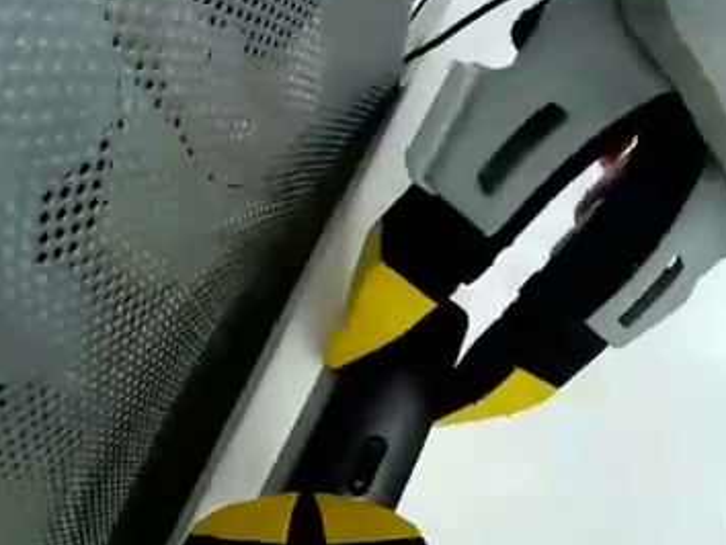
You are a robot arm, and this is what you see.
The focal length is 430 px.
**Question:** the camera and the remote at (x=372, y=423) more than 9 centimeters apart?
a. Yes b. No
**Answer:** a.

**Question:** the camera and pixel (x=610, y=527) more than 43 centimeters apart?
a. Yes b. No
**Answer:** b.

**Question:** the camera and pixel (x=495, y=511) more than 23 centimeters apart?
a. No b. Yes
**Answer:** a.

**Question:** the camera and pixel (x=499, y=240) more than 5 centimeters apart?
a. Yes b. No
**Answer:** a.

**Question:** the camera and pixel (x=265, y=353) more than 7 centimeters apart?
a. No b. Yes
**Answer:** b.

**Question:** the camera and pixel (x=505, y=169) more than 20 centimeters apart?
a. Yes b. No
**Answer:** b.

